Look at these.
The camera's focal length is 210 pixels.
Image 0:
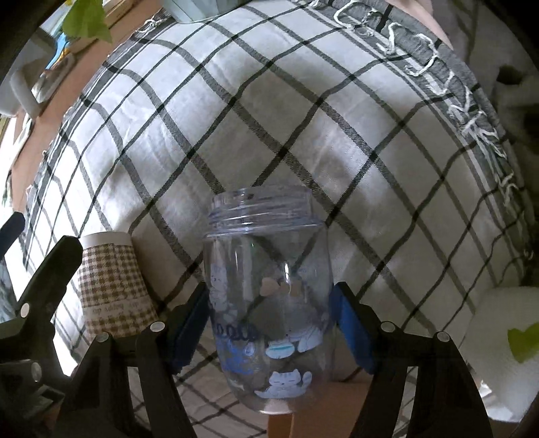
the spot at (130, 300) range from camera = 11 centimeters
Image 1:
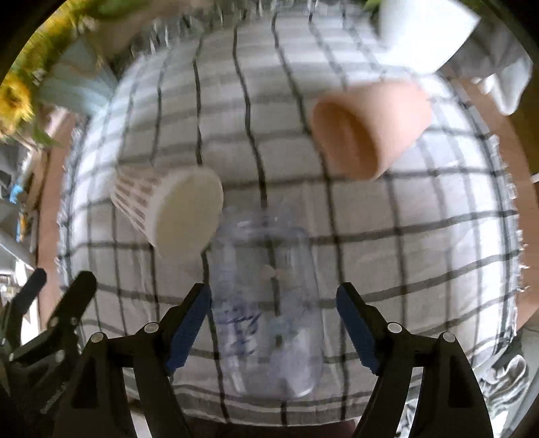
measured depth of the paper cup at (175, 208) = 13 centimeters
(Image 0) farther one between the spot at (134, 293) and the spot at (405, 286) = The spot at (405, 286)
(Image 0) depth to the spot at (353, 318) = 8 centimeters
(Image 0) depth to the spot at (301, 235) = 9 centimeters
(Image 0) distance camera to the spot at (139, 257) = 15 centimeters
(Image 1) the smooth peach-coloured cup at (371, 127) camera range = 10 centimeters
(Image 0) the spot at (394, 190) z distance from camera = 14 centimeters
